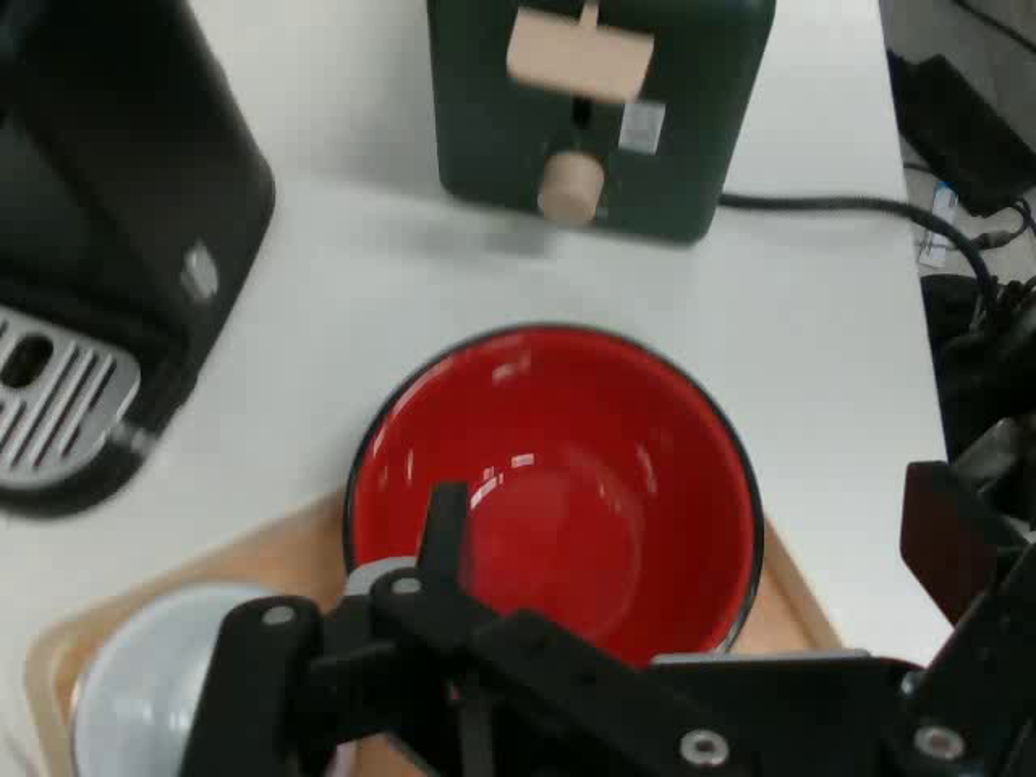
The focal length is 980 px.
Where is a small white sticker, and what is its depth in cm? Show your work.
Position in the image: (641, 117)
Endpoints: (621, 122), (661, 130)
Apparent size = sqrt((661 - 621)^2 + (130 - 122)^2) = 41 px
Actual size ≈ 1.6 cm
Distance from the camera = focal length * actual size / apparent size = 980 * 1.6 / 41 = 38.2 cm
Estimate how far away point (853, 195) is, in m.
0.491
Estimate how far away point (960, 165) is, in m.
1.133
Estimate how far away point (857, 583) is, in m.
0.411
